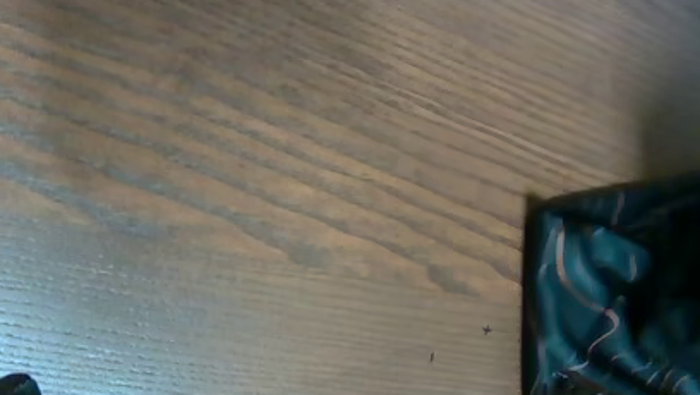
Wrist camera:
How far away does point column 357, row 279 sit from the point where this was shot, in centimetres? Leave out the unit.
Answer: 28.4
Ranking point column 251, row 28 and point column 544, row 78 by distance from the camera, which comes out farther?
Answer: point column 544, row 78
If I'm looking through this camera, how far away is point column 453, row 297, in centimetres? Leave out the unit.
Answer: 31.3
